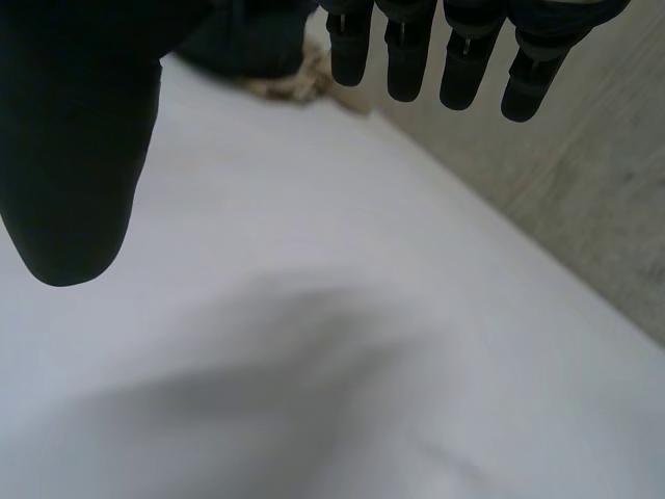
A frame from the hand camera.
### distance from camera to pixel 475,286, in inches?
Around 15.2 inches.

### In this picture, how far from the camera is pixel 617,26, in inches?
Looks like 22.6 inches.

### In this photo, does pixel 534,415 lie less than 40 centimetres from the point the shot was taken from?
Yep

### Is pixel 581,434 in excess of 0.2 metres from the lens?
Yep

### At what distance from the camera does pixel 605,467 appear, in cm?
It's 26.2 centimetres away.

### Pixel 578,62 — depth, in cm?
60.8 centimetres from the camera.

